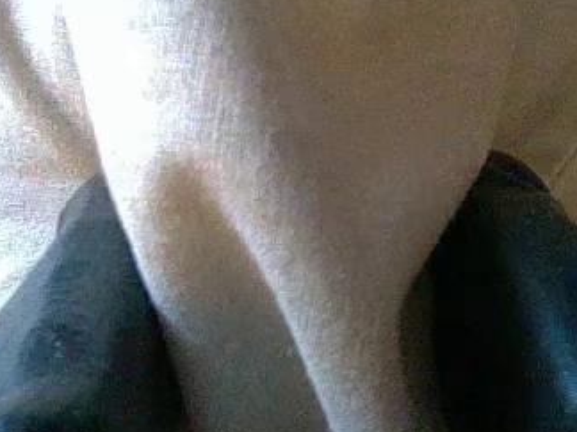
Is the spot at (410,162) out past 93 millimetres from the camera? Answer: no
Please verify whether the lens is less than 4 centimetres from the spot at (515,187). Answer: no
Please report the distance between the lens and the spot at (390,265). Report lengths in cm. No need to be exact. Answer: roughly 6 centimetres
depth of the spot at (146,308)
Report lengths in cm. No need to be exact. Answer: roughly 6 centimetres
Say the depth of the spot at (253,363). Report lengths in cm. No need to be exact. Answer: roughly 6 centimetres
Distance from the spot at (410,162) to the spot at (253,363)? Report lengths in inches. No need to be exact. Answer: roughly 1 inch
